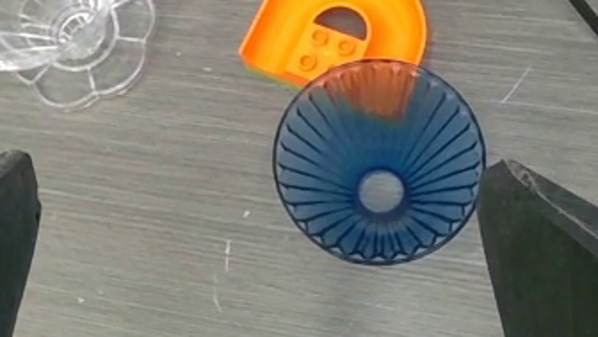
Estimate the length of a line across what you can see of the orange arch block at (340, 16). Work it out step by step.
Actual size ≈ 9.9 cm
Endpoints: (246, 34), (420, 1)
Size in pixels = √((420 − 246)² + (34 − 1)²) = 177 px
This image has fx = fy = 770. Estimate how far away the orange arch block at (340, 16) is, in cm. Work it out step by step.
Depth = focal length × actual size ÷ size in pixels = 770 × 9.9 ÷ 177 = 43.1 cm
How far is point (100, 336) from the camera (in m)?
0.418
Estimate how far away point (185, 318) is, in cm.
41.4
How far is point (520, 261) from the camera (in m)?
0.125
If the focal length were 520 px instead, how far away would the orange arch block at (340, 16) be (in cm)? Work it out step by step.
Depth = focal length × actual size ÷ size in pixels = 520 × 9.9 ÷ 177 = 29.1 cm
